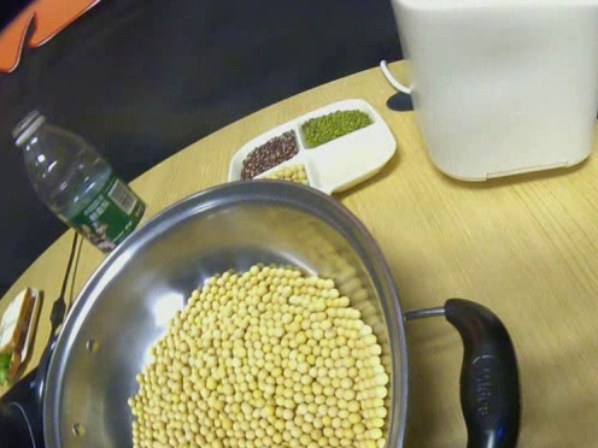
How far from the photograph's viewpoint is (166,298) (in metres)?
0.30

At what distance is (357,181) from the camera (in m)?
0.32

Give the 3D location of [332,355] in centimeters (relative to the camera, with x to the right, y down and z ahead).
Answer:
(1.7, 8.1, 20.7)

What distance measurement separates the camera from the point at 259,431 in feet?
0.65

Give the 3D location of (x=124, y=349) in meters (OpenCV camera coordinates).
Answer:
(-0.150, 0.097, 0.288)

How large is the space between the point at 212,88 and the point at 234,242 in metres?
0.39

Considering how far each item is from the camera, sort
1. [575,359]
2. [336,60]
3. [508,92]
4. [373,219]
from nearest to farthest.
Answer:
[575,359] < [508,92] < [373,219] < [336,60]

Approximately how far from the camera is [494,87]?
0.21m

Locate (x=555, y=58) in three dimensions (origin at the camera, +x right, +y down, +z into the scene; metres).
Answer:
(0.133, -0.127, 0.187)

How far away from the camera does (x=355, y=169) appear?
33.9 centimetres

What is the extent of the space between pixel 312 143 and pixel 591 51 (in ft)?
0.87

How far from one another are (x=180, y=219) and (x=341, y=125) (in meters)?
0.20

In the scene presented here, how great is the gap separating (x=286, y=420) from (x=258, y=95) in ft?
1.72

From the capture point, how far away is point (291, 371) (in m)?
0.21

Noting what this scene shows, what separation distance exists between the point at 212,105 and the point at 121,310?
0.40 metres

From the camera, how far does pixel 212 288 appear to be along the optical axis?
0.28 m

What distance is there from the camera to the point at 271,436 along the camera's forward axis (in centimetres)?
19.2

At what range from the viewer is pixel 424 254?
248mm

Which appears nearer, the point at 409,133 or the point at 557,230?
the point at 557,230

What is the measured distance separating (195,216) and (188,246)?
0.088 ft

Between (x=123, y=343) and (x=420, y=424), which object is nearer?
(x=420, y=424)

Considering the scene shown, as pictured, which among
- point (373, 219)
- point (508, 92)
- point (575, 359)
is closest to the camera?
point (575, 359)

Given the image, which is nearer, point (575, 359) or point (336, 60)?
point (575, 359)
